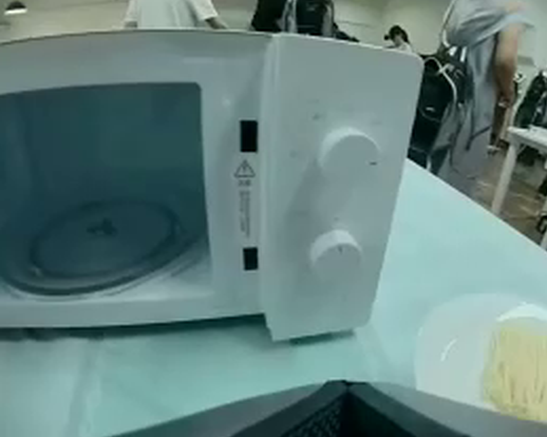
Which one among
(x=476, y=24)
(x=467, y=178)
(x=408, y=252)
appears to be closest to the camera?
(x=408, y=252)

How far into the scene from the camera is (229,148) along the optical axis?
0.236 metres

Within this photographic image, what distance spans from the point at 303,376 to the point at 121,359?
0.574ft

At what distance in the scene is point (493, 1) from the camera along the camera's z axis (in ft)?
3.244

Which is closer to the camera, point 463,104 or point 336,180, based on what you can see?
point 336,180

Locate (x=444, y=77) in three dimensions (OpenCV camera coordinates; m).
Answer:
(0.681, -0.600, 1.129)

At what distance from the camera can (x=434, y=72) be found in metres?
1.160

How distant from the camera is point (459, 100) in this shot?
3.745 feet

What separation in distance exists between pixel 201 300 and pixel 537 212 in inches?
127.91

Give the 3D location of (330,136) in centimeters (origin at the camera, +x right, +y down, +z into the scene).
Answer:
(3.6, -5.4, 20.1)

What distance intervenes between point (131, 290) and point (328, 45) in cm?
27.2

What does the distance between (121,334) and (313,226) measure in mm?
233

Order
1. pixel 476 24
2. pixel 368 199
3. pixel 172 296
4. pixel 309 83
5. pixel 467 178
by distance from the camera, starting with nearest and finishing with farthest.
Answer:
pixel 309 83 < pixel 368 199 < pixel 172 296 < pixel 476 24 < pixel 467 178

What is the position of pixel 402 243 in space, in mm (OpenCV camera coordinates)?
(199, 39, 465)

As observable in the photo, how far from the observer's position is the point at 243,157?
240mm

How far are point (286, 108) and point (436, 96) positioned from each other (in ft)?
4.201

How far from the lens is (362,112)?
0.199 m

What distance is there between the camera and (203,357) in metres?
0.296

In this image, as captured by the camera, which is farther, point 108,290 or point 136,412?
point 108,290

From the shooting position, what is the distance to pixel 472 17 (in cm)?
105.3

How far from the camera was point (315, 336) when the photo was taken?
0.315 metres

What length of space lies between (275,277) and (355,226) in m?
0.077

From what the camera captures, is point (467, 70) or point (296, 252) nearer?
point (296, 252)
